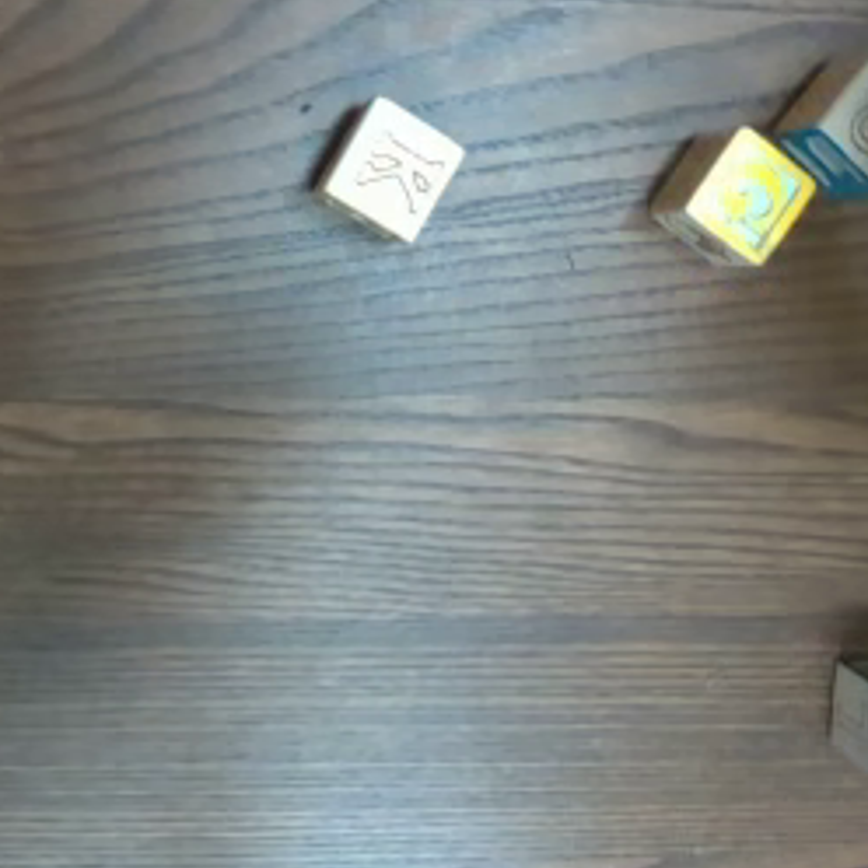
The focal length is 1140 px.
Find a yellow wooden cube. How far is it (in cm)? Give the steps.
Pixel: (733, 201)
Edges: (685, 160), (785, 235)
Size in the image = sqrt((785 - 685)^2 + (235 - 160)^2) = 125 px
Physical size ≈ 3.7 cm
Depth = focal length * physical size / size in the image = 1140 * 3.7 / 125 = 33.7 cm
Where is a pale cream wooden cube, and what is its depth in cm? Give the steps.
Pixel: (397, 162)
Edges: (362, 219), (422, 120)
Size in the image = sqrt((422 - 362)^2 + (219 - 120)^2) = 116 px
Physical size ≈ 3.2 cm
Depth = focal length * physical size / size in the image = 1140 * 3.2 / 116 = 31.4 cm
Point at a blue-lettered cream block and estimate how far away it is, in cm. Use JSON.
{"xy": [866, 117], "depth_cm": 32.7}
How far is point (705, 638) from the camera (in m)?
0.389
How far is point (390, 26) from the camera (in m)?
0.336
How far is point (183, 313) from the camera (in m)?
0.346
